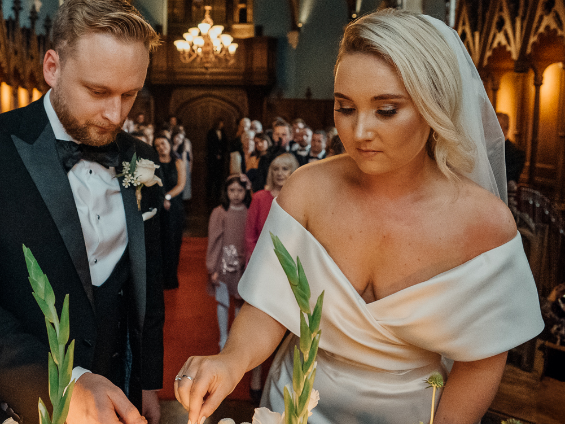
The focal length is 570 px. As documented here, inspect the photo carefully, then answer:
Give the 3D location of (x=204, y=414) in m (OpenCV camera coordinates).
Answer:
(-0.14, 0.35, 0.99)

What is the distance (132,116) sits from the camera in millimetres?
13797

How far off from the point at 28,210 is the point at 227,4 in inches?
585

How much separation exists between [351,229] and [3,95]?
927cm

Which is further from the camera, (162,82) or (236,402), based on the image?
(162,82)

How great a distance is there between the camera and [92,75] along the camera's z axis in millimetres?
1311

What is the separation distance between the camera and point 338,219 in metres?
1.50

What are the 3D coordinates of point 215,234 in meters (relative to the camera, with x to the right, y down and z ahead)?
(-0.55, 0.18, 4.55)

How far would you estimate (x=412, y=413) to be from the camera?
5.04ft

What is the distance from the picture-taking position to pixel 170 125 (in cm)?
1232

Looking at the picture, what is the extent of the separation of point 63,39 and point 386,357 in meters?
1.14

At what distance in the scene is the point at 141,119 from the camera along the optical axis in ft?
32.8

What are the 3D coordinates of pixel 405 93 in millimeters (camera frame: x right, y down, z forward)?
(253, -251, 1223)

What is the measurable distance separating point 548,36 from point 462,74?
4.90 meters

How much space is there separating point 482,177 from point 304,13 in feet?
47.7

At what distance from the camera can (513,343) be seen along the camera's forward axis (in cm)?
141

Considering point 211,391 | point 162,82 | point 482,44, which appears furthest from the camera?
point 162,82

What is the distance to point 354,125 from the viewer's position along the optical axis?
4.12 feet

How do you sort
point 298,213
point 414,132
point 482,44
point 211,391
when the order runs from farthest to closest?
1. point 482,44
2. point 298,213
3. point 414,132
4. point 211,391

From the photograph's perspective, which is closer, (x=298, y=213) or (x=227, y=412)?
(x=298, y=213)

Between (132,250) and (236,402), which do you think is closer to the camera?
(132,250)

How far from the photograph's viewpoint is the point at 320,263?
4.79ft

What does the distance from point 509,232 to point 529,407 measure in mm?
1363
